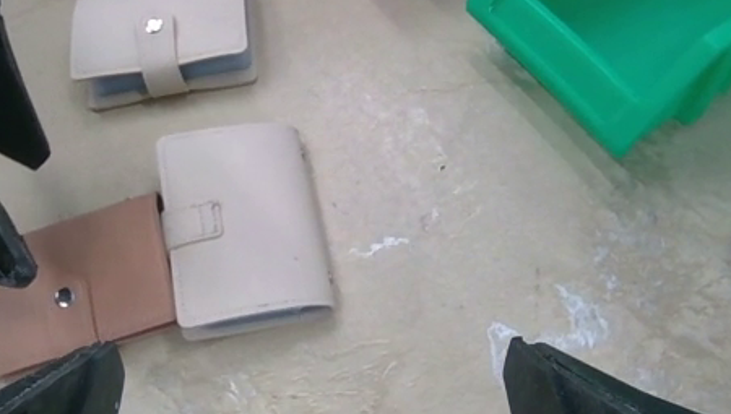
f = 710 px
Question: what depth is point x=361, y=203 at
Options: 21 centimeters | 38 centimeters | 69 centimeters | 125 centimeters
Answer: 38 centimeters

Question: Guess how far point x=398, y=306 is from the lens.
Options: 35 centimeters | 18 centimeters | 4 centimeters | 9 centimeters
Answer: 35 centimeters

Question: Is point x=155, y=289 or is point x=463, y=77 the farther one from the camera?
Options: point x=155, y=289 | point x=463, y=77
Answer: point x=463, y=77

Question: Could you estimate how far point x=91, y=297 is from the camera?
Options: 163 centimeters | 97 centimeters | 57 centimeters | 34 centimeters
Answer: 34 centimeters

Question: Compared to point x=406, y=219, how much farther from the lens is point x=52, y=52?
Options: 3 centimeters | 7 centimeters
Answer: 7 centimeters

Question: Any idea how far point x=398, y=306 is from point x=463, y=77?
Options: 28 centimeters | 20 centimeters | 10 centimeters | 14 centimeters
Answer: 14 centimeters

